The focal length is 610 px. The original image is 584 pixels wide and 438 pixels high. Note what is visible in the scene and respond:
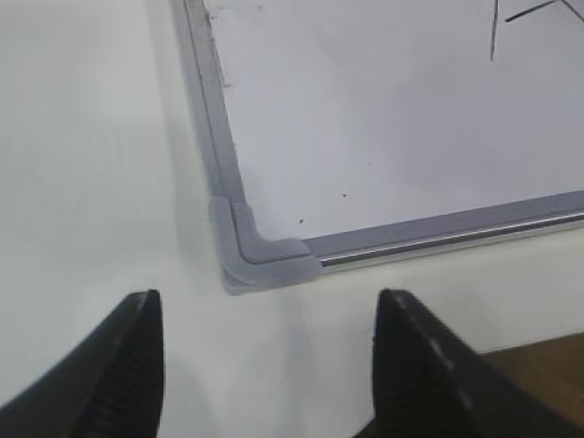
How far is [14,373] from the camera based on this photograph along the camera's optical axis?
0.911 ft

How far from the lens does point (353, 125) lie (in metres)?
0.334

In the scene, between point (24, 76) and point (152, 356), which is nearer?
point (152, 356)

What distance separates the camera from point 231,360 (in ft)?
0.958

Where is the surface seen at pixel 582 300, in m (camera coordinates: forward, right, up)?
(0.327, 0.147, -0.040)

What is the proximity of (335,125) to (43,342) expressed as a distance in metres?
0.182

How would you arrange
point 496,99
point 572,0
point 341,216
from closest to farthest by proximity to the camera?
point 341,216 < point 496,99 < point 572,0

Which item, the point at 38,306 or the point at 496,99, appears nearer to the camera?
the point at 38,306

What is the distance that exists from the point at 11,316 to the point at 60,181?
70mm

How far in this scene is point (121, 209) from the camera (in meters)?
0.309

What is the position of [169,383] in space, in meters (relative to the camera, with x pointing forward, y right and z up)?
(0.286, -0.056, -0.075)

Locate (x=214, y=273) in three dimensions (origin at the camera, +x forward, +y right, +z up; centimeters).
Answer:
(30.3, -3.8, -2.7)

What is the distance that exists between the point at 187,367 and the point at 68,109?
0.152 m

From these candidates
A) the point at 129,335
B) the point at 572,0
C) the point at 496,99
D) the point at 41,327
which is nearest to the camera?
the point at 129,335

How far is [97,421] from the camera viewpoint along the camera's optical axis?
7.8 centimetres

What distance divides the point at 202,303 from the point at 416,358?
0.697 feet

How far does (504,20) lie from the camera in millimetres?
370

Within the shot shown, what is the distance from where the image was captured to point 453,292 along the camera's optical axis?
1.045 ft

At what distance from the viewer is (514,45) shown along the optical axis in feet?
1.194

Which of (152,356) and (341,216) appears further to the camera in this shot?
(341,216)

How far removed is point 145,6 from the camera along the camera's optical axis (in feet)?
1.158

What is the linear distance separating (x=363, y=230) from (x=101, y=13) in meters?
0.197

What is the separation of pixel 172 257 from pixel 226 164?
56 millimetres
